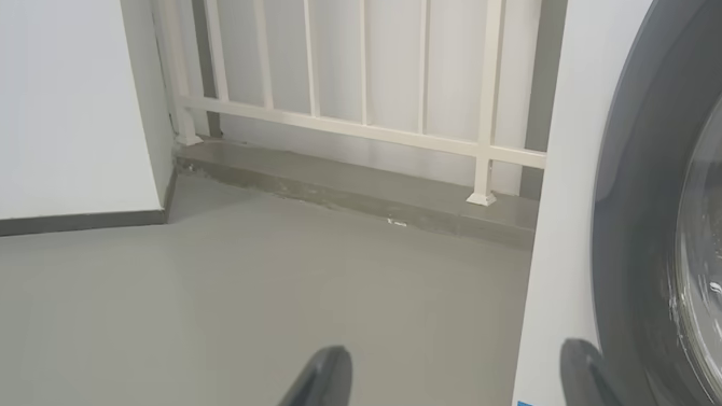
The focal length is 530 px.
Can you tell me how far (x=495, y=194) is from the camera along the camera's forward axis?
56.17 inches

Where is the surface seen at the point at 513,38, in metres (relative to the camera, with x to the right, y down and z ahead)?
(0.344, -0.376, 1.221)

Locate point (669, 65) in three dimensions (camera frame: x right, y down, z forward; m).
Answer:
(0.249, -0.115, 0.411)

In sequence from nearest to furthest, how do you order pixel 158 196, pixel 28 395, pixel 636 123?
pixel 636 123 < pixel 28 395 < pixel 158 196

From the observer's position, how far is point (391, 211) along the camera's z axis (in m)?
1.481

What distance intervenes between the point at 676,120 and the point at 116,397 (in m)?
0.874

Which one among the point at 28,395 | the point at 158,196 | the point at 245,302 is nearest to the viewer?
the point at 28,395

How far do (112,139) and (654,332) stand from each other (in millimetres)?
1264

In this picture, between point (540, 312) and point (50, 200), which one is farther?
point (50, 200)

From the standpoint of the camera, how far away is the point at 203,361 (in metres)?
0.968

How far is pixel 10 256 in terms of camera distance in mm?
1391

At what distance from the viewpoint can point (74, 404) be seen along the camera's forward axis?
0.878 m

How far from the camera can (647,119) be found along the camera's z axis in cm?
43.3

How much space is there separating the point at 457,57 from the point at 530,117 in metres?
0.234

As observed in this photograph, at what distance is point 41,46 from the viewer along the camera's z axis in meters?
1.298

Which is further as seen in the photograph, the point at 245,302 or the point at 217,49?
the point at 217,49

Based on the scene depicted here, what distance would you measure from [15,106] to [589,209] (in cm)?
128.5

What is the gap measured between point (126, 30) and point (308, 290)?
703 millimetres

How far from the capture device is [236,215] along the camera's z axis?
1.594 meters

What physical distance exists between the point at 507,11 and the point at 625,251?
0.878m

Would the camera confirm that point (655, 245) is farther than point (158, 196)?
No

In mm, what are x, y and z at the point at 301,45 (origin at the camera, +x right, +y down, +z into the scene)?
(-150, -415, 1532)

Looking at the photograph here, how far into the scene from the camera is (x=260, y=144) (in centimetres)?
181.7
